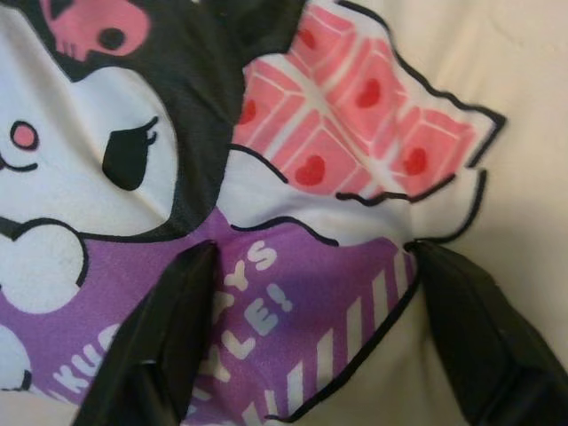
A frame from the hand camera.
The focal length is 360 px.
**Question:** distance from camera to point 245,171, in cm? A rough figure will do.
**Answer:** 10

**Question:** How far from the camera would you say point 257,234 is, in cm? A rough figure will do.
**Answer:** 10

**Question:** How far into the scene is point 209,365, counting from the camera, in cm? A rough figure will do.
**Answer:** 10

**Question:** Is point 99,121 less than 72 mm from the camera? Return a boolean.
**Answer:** False

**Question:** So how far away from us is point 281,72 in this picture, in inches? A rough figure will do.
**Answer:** 4

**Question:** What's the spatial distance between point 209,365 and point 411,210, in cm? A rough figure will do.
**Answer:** 7

